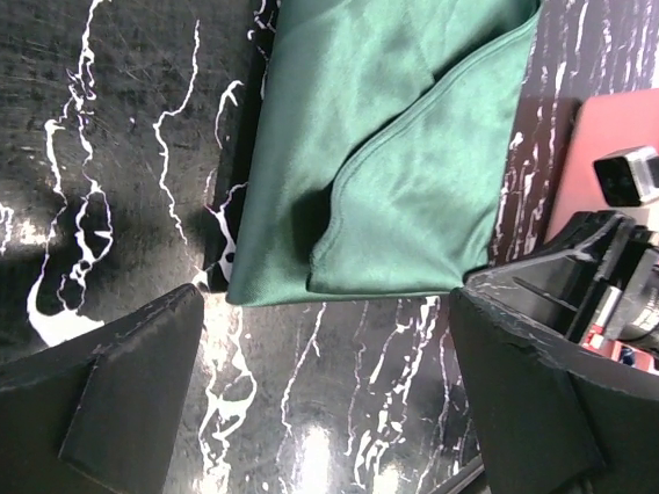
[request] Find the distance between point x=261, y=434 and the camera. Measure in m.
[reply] approx. 0.219 meters
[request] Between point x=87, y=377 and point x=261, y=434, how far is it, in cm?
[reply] approx. 15.6 centimeters
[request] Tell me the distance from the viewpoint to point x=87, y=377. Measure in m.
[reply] approx. 0.079 meters
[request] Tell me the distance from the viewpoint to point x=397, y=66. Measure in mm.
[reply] approx. 234 millimeters
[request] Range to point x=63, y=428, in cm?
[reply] approx. 7.1 centimeters
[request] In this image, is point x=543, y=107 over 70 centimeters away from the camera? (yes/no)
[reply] no
